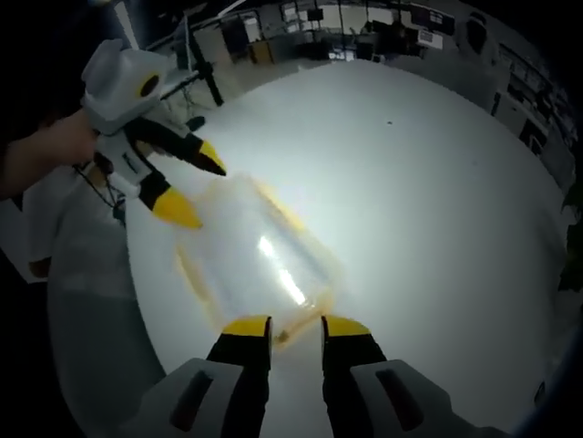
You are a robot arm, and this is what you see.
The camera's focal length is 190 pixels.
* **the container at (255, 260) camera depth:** 23.2 centimeters
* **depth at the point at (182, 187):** 33.3 centimeters
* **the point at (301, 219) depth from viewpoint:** 25.1 centimeters
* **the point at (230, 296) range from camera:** 21.3 centimeters
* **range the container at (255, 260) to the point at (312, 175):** 15.2 centimeters
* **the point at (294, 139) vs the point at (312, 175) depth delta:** 5.6 centimeters
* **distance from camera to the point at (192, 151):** 17.4 centimeters
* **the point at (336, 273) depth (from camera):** 20.9 centimeters
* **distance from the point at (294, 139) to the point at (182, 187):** 24.1 centimeters
